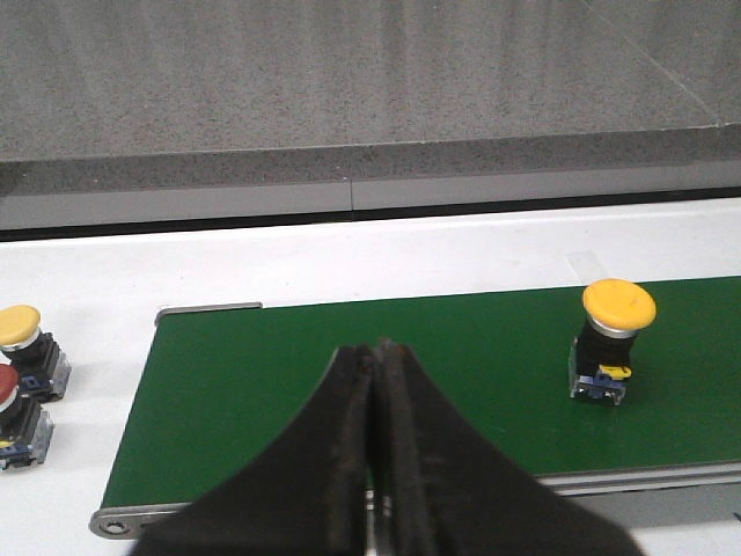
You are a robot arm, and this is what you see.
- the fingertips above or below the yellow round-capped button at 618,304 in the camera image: below
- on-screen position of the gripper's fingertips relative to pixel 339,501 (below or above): above
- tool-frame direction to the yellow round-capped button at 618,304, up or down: down
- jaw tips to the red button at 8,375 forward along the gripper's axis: 23.4 centimetres
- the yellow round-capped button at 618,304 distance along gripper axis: 20.2 centimetres
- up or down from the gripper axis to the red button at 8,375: down
